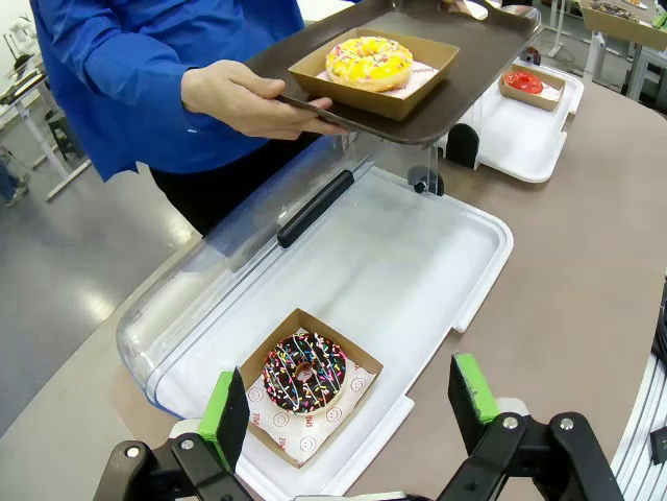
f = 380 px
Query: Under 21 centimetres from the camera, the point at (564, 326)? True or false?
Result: False
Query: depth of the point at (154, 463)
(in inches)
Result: Somewhere near 3.3 inches.
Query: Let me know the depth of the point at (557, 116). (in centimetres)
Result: It's 65.1 centimetres away.
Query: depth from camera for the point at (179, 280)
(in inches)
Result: Its depth is about 12.4 inches.
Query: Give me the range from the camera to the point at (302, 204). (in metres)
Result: It's roughly 0.329 metres from the lens.
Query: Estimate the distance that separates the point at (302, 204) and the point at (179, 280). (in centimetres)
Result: Approximately 12.8 centimetres.
